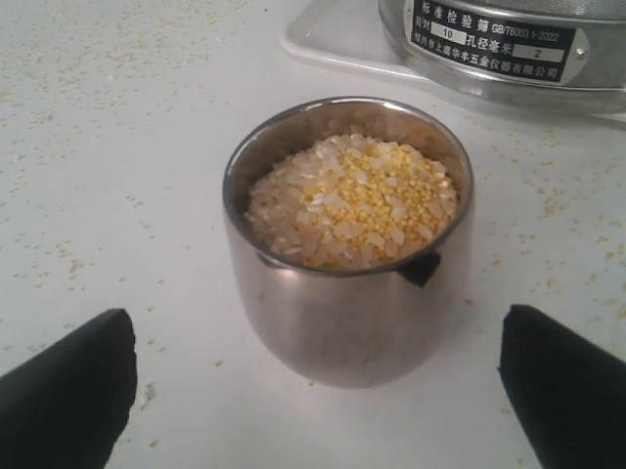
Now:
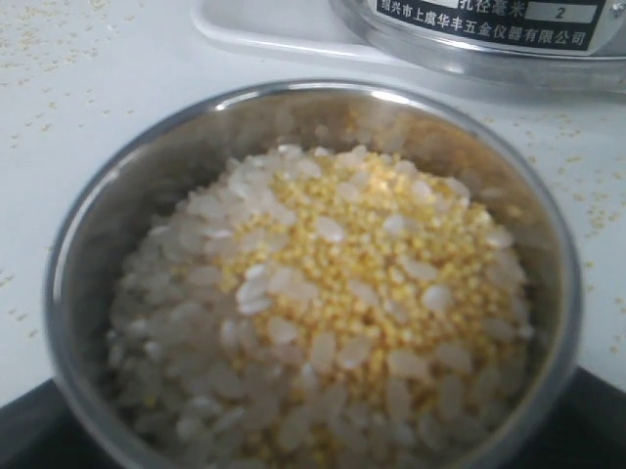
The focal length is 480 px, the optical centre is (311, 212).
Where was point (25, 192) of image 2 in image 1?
[154, 151]
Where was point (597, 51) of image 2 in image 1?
[567, 83]
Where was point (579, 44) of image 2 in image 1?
[553, 77]
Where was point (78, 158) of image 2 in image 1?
[189, 131]
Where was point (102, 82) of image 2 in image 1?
[209, 80]
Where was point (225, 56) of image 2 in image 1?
[299, 66]
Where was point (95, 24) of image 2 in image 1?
[208, 36]
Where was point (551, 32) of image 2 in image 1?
[531, 67]
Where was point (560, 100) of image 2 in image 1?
[552, 119]
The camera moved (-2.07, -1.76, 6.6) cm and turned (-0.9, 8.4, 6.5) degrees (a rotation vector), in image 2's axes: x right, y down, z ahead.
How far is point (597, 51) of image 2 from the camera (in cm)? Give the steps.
Same point in image 1: (567, 83)
Lens distortion: small
Without the rotation = (567, 83) rotated by (0.9, -8.4, -6.5) degrees = (468, 60)
Parallax in x = 468 − 597 = -129 px
Pixels from centre = 468 − 311 = 157 px
Depth = (focal length × move right − pixels from centre × move ahead) / parallax = (480 × (-2.07) − 157 × 6.6) / (-129) = (-993.6 − 1036.2) / (-129) = -2029.8 / (-129) = 15.7 cm
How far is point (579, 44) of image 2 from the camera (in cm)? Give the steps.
Same point in image 1: (553, 77)
Lens distortion: small
Without the rotation = (553, 77) rotated by (0.9, -8.4, -6.5) degrees = (455, 55)
Parallax in x = 455 − 579 = -124 px
Pixels from centre = 455 − 311 = 144 px
Depth = (focal length × move right − pixels from centre × move ahead) / parallax = (480 × (-2.07) − 144 × 6.6) / (-124) = (-993.6 − 950.4) / (-124) = -1944 / (-124) = 15.7 cm
